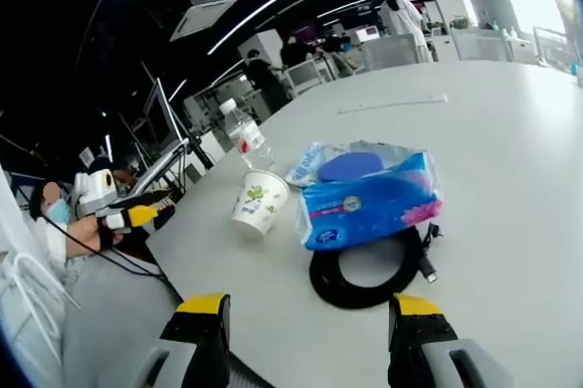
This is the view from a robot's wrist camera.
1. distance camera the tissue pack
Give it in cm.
Approximately 19.6 centimeters.
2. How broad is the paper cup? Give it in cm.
Something like 5.8 centimeters.
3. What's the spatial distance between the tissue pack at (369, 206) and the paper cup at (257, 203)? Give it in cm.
Around 14.1 centimeters, point to point.
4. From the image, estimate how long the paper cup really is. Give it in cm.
That's around 9.1 centimeters.
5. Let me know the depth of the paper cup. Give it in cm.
Depth: 26.7 centimeters.
